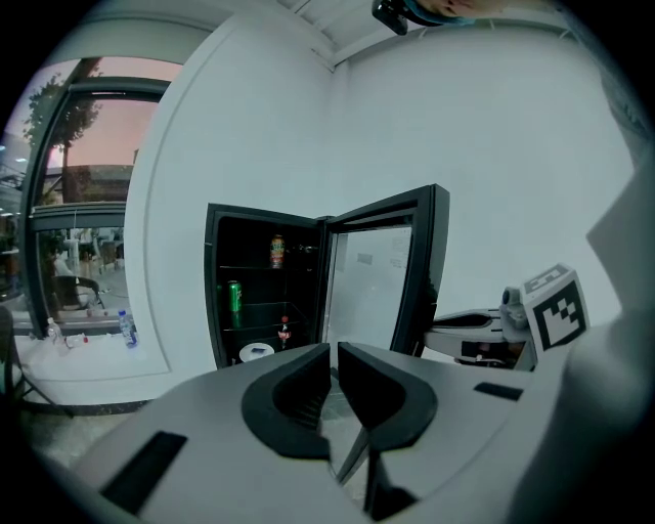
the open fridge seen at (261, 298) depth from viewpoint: 69 centimetres
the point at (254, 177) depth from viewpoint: 69 centimetres
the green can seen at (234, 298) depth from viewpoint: 54 centimetres
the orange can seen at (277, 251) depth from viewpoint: 59 centimetres
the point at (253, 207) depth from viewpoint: 72 centimetres
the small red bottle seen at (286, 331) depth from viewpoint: 66 centimetres
